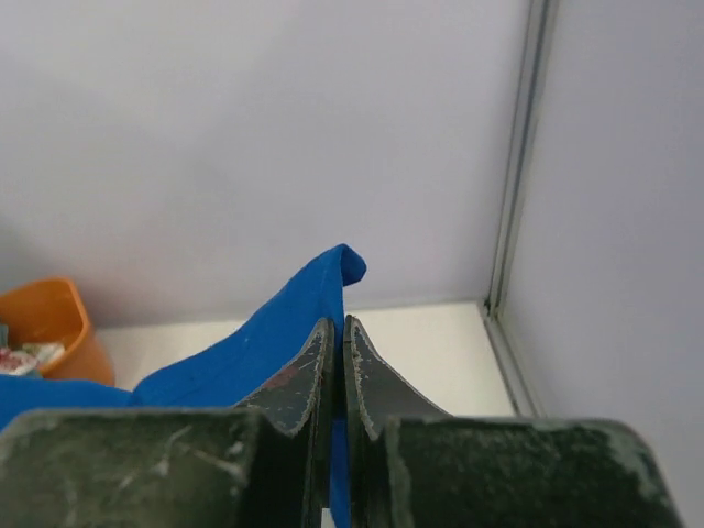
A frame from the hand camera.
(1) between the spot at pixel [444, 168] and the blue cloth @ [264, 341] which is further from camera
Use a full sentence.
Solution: Of the spot at pixel [444, 168] and the blue cloth @ [264, 341], the one with the larger depth is the spot at pixel [444, 168].
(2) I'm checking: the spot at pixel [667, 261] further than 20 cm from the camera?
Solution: yes
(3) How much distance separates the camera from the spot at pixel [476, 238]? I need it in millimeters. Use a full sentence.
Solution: Measured from the camera, the spot at pixel [476, 238] is 867 mm away.
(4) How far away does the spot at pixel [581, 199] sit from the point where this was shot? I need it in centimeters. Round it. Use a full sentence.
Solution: Seen from the camera, the spot at pixel [581, 199] lies at a depth of 58 cm.
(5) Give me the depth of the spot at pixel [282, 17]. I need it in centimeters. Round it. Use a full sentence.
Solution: Measured from the camera, the spot at pixel [282, 17] is 63 cm away.
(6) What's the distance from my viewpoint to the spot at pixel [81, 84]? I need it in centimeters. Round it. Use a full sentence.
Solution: From where the picture was taken, the spot at pixel [81, 84] is about 67 cm away.
